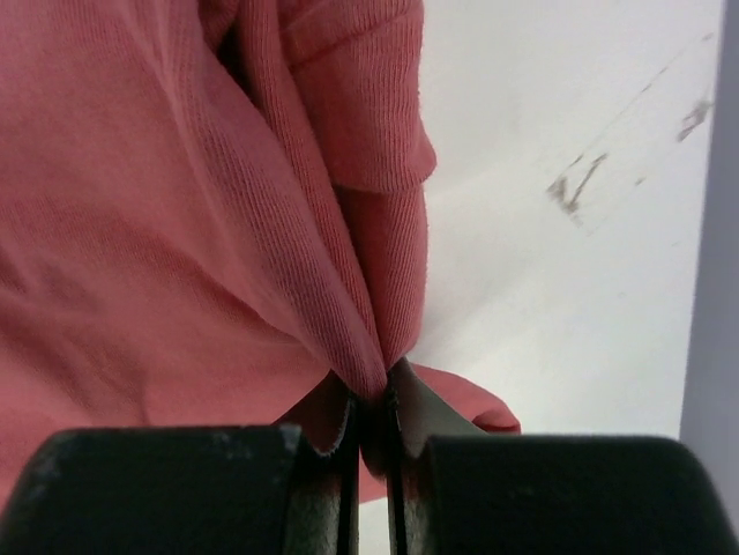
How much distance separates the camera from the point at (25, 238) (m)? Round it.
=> 0.13
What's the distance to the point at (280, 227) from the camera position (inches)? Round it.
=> 4
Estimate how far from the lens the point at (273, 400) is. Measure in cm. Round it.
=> 17
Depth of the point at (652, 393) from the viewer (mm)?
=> 335
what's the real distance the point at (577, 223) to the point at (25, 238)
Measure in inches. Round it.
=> 9
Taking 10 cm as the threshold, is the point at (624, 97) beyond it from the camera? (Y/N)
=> Y
